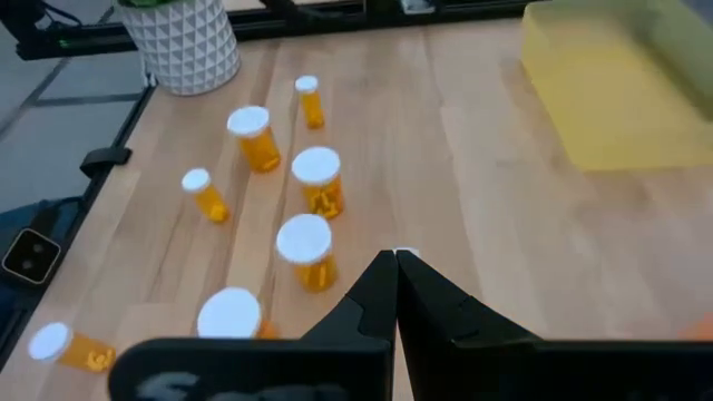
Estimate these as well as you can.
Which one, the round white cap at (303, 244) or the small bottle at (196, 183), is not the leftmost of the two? the round white cap
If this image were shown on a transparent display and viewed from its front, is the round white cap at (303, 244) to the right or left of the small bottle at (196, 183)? right
